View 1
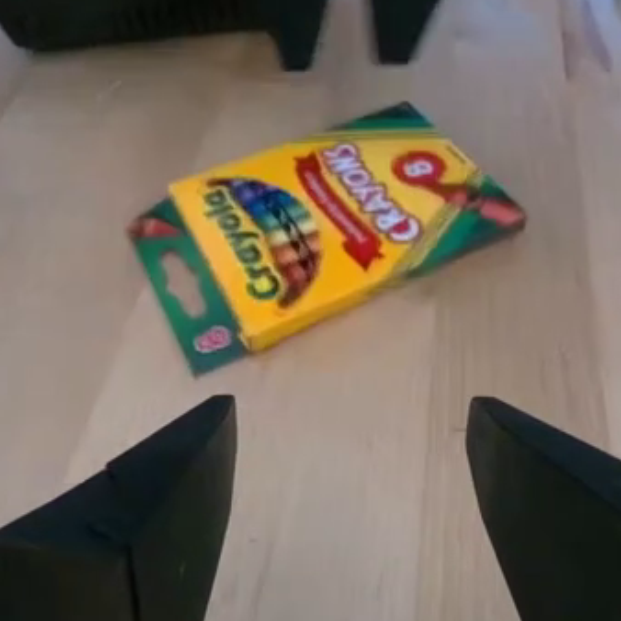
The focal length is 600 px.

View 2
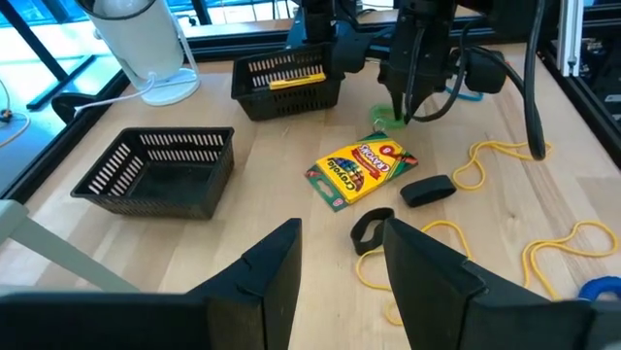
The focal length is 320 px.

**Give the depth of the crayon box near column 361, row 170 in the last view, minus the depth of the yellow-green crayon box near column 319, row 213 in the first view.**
17.0 cm

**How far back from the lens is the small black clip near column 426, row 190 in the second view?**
32.5 cm

